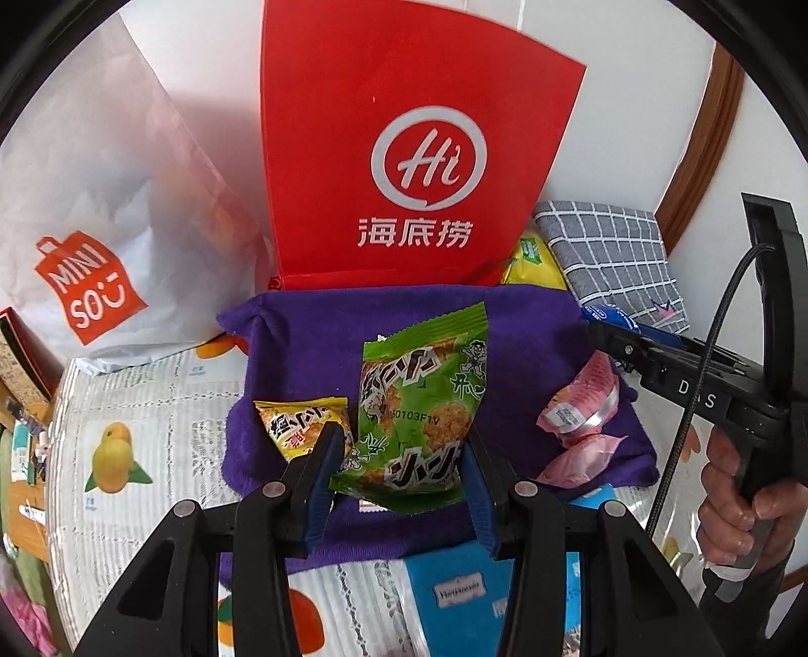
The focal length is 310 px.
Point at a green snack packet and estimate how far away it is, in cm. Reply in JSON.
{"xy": [422, 386], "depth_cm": 10.4}
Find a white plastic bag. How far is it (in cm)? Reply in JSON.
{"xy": [175, 231], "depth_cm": 15.0}
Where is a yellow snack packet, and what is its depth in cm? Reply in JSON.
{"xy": [531, 263], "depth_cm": 31.6}
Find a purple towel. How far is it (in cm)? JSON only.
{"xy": [307, 338], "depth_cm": 26.0}
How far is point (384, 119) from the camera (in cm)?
15.2
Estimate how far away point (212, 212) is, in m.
0.182
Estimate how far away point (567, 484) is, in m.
0.188
